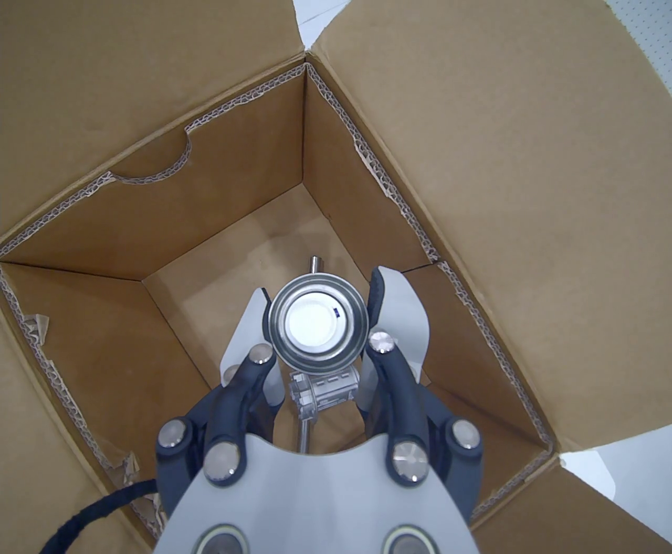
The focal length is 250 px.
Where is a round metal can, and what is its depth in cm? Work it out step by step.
Position in the image: (318, 318)
Edge pixels: (318, 273), (318, 374)
Apparent span = 374 - 273 = 101 px
Real span ~ 4.2 cm
Depth = focal length * real span / apparent span = 250 * 4.2 / 101 = 10.4 cm
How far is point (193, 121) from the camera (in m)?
0.141
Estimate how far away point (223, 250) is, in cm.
28.8
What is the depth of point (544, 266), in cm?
12.7
